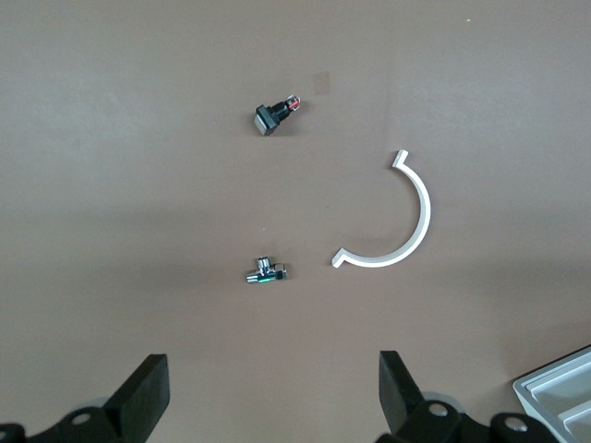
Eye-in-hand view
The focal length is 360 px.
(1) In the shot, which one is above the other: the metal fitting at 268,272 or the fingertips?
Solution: the metal fitting at 268,272
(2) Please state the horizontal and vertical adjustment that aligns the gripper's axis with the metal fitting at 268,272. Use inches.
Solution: left: 1.4, then down: 1.6
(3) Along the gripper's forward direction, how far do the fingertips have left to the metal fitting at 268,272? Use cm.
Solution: 37.1
